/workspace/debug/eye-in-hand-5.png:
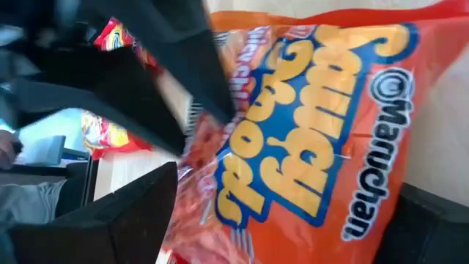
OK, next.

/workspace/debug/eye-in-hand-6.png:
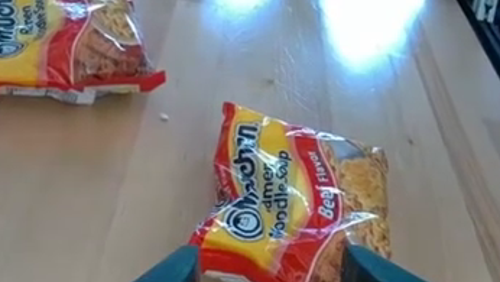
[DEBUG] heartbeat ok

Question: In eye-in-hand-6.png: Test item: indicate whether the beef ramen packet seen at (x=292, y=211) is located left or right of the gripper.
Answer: right

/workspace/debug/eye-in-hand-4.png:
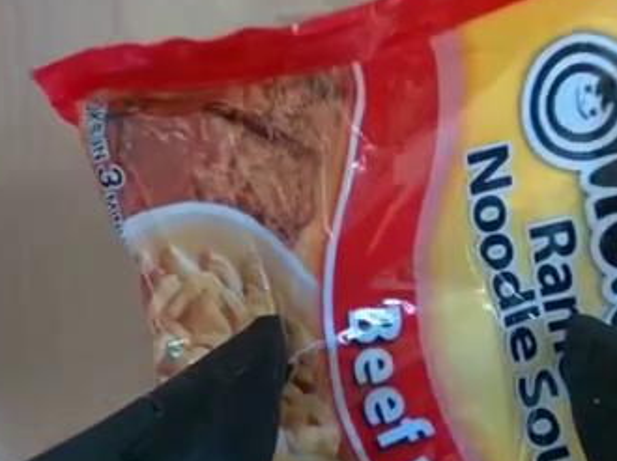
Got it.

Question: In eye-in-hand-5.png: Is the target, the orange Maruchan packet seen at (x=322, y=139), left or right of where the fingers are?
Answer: right

